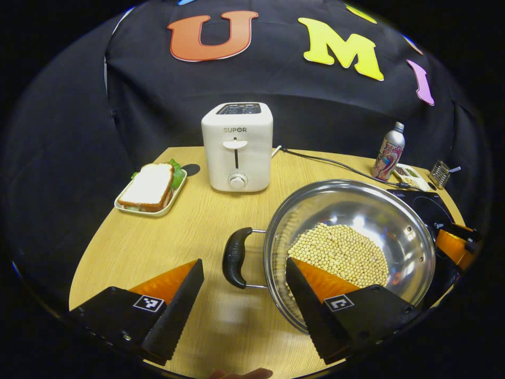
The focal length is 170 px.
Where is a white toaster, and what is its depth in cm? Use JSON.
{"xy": [236, 124], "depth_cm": 22.5}
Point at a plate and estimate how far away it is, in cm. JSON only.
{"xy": [119, 207], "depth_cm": 25.5}
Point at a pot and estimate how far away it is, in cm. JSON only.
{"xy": [336, 201], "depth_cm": 23.4}
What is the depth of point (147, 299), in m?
0.066
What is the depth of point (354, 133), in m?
0.500
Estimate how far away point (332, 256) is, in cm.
20.9
